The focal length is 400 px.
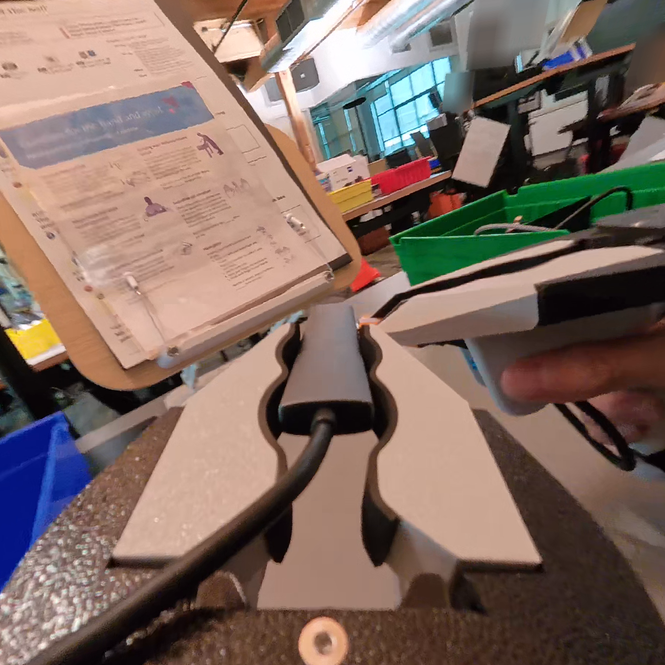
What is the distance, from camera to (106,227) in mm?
406

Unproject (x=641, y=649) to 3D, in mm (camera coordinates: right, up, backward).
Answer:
(41, -43, -50)

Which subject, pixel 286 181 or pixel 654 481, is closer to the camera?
pixel 654 481

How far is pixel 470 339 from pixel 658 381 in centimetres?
6.7

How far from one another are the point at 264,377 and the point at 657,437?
17.0cm

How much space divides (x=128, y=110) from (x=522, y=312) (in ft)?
1.624

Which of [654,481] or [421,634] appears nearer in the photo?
[421,634]

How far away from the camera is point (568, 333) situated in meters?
0.150

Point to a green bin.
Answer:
(520, 231)

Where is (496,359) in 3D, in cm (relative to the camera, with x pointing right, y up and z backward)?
(6.3, -1.2, -15.5)

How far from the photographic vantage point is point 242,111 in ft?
1.708

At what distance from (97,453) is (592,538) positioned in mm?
540

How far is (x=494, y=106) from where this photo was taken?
3208 millimetres

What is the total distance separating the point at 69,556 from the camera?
0.195 ft

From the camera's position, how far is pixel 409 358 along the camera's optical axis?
115mm

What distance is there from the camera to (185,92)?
497 millimetres

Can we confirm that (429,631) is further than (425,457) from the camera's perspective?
No

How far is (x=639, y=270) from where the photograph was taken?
12.3 cm

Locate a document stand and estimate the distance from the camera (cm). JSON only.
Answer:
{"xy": [341, 231], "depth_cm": 51.3}
